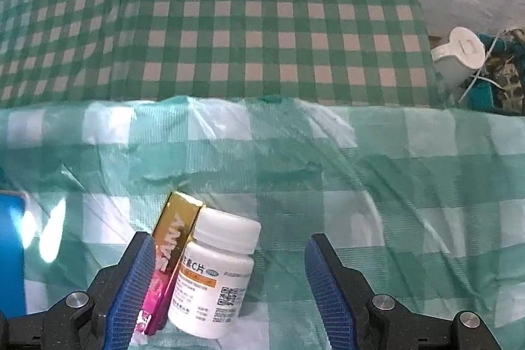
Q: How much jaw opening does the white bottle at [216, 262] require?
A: about 3.1 centimeters
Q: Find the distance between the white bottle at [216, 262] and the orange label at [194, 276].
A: about 1.2 centimeters
